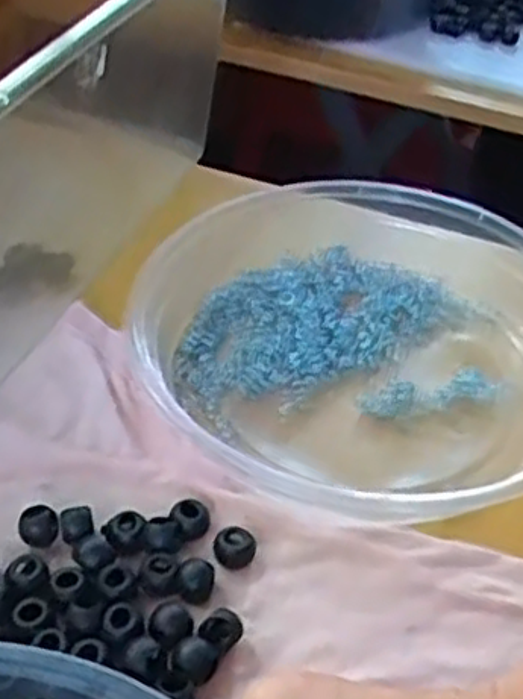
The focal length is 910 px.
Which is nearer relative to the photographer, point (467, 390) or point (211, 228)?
point (467, 390)

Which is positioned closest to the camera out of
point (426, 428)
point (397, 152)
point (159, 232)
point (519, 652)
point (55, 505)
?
point (519, 652)

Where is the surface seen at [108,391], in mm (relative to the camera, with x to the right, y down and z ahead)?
(-67, 19, 398)

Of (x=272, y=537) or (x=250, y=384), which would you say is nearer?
(x=272, y=537)

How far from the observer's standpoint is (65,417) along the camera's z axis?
388 millimetres

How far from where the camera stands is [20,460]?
36.8 centimetres

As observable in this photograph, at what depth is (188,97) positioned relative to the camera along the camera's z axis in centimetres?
51.9

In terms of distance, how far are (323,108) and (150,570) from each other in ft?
2.377

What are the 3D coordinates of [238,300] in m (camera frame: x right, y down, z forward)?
(-0.011, -0.024, 0.443)

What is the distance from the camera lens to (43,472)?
366mm

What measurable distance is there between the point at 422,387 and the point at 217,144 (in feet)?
2.350

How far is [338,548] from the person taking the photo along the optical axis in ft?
1.138

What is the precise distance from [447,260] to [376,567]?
18.1 centimetres

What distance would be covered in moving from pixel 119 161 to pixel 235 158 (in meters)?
0.575

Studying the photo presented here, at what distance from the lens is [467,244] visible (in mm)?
455

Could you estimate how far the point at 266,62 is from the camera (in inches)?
30.27

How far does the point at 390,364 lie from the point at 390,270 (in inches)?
2.57

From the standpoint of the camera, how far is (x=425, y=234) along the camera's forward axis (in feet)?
1.512

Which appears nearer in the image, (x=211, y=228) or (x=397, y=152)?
(x=211, y=228)

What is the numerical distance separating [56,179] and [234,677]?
0.287m

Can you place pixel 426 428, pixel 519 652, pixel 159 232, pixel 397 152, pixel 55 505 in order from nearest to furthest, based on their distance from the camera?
pixel 519 652
pixel 55 505
pixel 426 428
pixel 159 232
pixel 397 152

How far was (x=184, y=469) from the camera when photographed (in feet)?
1.203

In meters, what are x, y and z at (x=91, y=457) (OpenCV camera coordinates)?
(-0.070, 0.044, 0.373)
